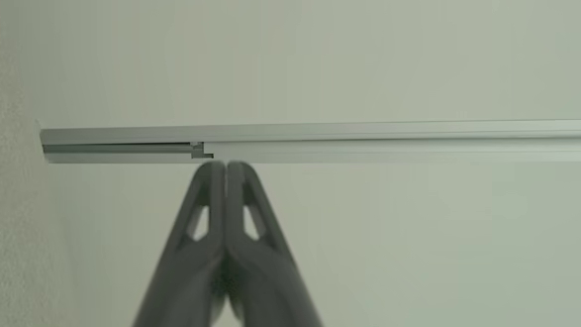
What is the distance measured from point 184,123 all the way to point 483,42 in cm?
45.8

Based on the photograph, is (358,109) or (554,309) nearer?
(358,109)

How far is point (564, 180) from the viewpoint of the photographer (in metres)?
0.868

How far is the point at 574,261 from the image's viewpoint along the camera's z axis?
3.155ft

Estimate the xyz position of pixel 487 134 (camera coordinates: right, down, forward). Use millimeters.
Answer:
(314, -48, 810)

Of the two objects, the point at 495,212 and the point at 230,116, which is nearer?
the point at 230,116

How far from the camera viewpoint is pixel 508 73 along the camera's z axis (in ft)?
2.482

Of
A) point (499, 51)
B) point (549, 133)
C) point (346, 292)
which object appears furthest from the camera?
point (346, 292)

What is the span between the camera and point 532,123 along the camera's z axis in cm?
80.3

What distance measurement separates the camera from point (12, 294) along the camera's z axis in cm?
33.0

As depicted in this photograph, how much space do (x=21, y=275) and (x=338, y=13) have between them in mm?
521

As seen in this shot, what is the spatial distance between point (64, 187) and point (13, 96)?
45.1cm

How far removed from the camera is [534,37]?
732mm

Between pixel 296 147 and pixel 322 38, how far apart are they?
0.588ft

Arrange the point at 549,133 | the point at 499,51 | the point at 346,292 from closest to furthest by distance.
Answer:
the point at 499,51
the point at 549,133
the point at 346,292

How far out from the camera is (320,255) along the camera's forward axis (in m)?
0.892

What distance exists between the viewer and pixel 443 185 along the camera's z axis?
84.6 cm

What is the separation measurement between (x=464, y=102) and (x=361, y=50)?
0.189 metres

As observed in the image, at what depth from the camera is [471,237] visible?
2.978ft

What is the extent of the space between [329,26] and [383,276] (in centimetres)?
48.8

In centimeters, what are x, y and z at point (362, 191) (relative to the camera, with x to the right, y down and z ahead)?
(12.1, 4.6, 83.6)

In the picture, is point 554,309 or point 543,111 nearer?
point 543,111

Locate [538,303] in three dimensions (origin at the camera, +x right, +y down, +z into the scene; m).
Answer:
(0.484, 0.274, 1.007)
